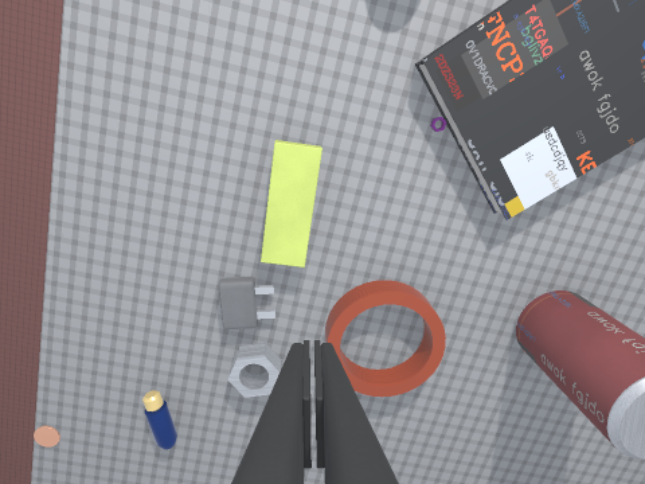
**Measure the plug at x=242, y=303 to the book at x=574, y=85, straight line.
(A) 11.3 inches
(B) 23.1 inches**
(A) 11.3 inches

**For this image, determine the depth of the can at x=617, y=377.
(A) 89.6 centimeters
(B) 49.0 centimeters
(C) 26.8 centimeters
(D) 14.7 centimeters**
(C) 26.8 centimeters

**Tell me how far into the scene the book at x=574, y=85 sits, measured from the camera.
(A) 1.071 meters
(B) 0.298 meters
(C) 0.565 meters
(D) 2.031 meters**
(B) 0.298 meters

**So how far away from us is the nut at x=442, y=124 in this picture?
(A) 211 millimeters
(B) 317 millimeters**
(B) 317 millimeters

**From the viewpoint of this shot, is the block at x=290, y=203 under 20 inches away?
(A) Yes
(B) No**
(A) Yes

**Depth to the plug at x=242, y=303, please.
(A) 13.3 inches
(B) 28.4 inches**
(A) 13.3 inches

